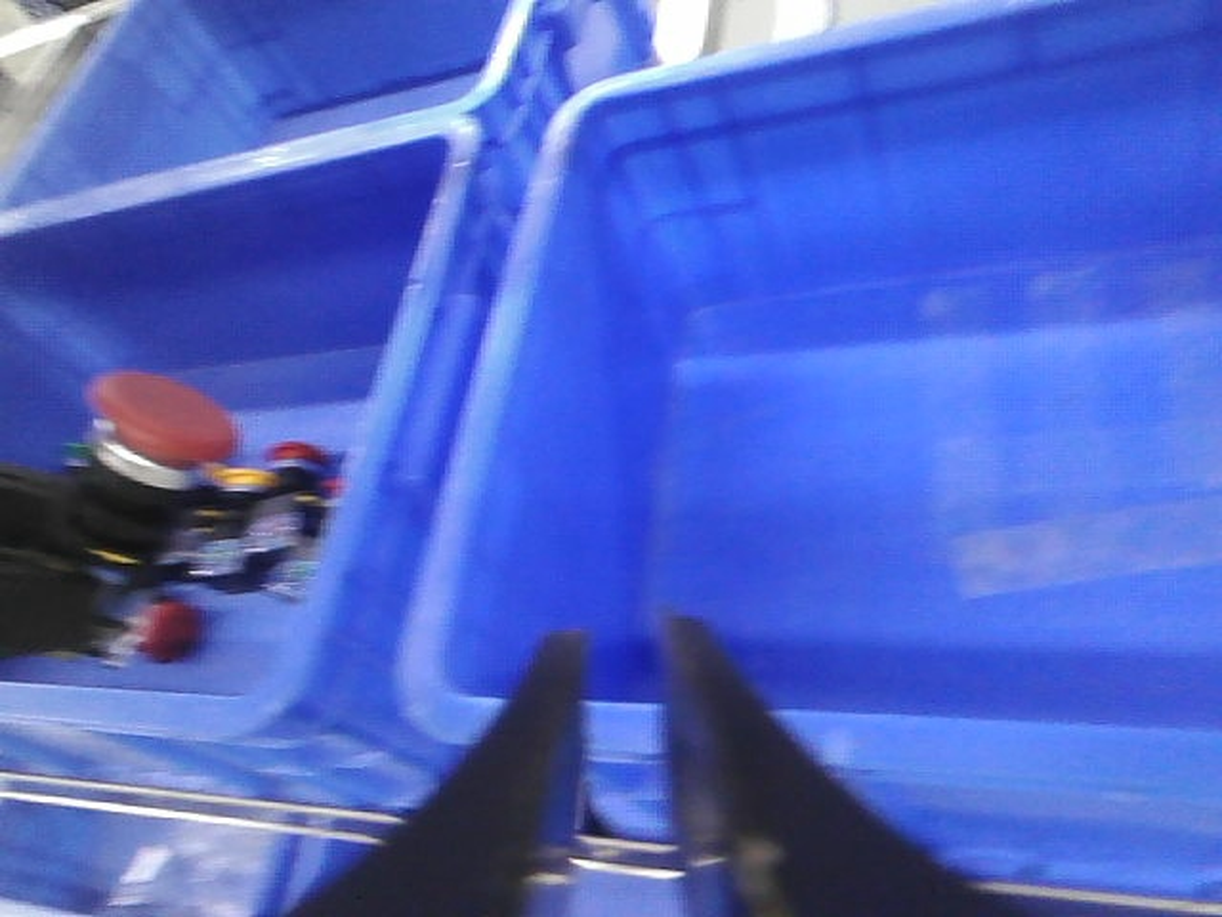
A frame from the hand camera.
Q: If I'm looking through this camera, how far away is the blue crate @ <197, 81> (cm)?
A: 85
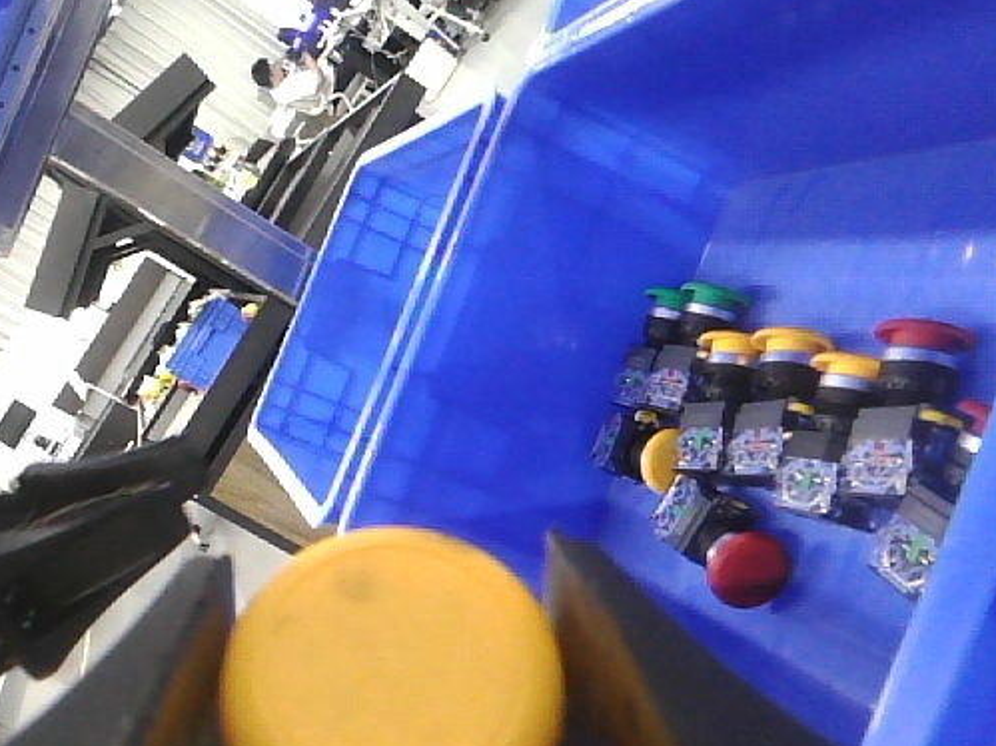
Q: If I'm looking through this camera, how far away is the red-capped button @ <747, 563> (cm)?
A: 46
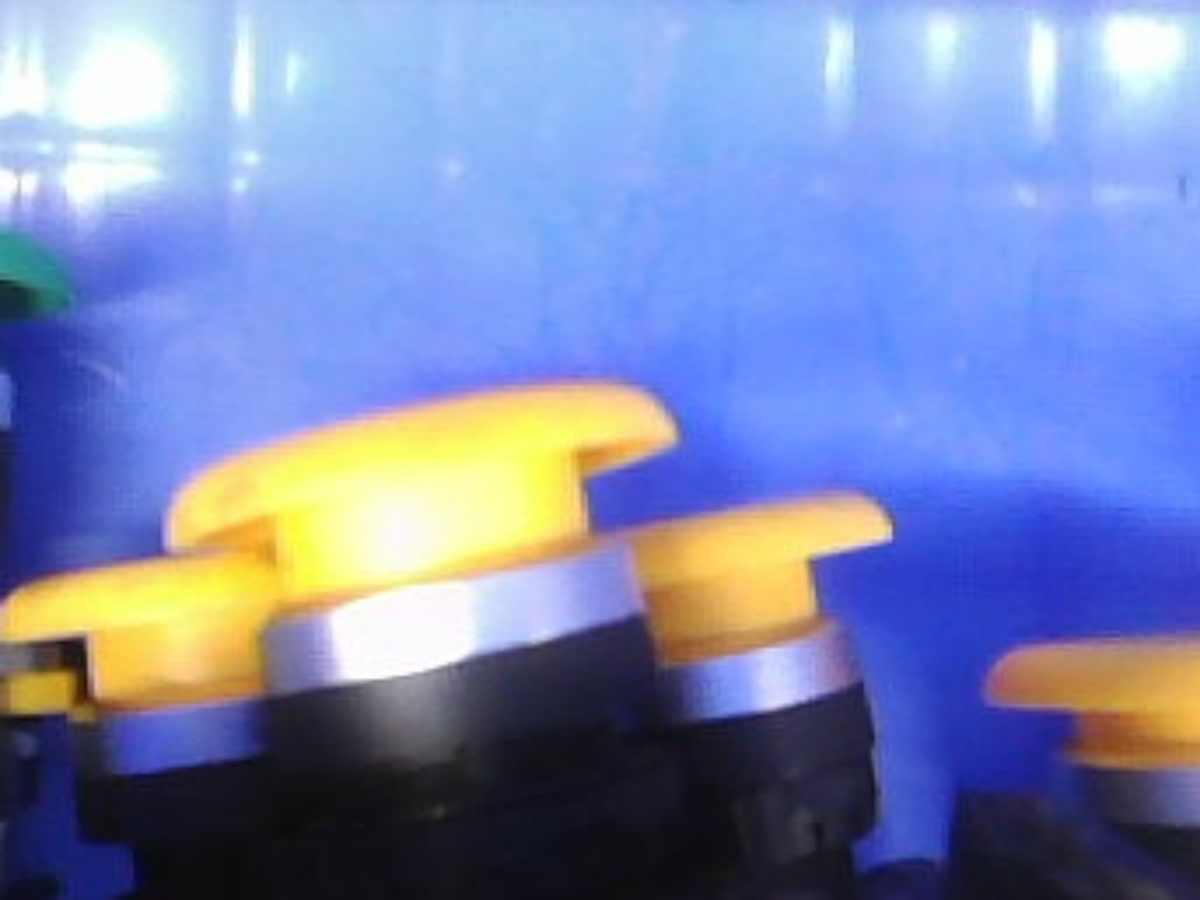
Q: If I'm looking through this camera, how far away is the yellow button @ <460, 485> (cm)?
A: 12
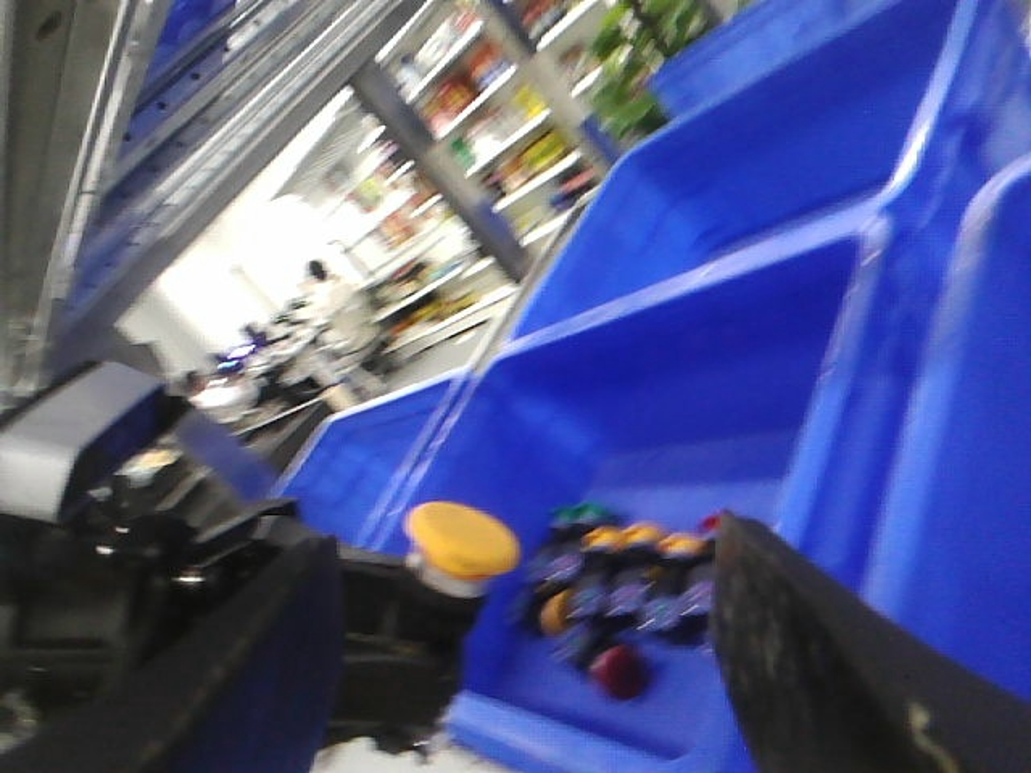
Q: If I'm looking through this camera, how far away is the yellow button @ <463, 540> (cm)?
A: 25
